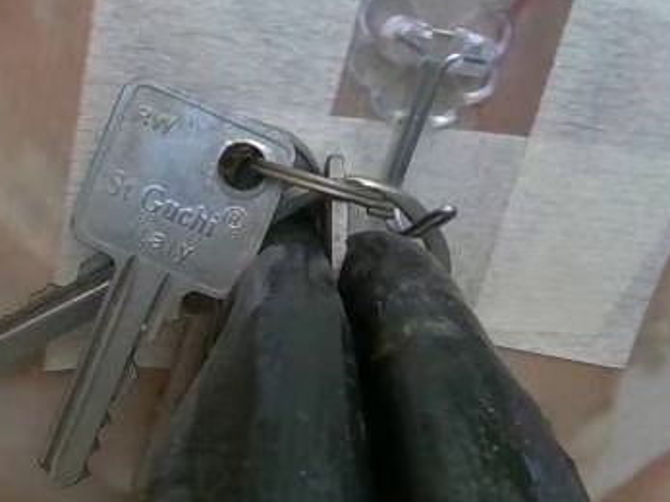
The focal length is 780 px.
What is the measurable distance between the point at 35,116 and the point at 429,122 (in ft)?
0.176

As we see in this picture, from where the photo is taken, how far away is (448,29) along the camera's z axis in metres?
0.106

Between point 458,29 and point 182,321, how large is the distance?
0.056 m

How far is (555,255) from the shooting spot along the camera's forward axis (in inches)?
5.02

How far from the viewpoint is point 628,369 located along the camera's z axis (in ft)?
0.472

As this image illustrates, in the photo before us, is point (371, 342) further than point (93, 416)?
No

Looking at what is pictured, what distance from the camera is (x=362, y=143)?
0.108 m

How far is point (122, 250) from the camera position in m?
0.102

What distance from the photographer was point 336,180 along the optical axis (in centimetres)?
10.7

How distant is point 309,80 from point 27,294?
0.159 feet

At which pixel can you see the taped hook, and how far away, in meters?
[425,68], 0.107 meters

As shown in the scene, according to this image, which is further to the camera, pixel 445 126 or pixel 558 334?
pixel 558 334

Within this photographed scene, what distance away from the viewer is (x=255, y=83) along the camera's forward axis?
0.100 m

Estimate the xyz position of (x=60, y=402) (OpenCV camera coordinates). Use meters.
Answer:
(-0.041, 0.022, 0.111)

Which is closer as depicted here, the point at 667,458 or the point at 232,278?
the point at 232,278

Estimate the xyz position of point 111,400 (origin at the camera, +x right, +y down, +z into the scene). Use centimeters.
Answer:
(-3.3, 2.2, 11.2)

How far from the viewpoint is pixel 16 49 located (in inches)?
3.57

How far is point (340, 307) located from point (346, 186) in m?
0.023

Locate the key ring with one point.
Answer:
[342,188]
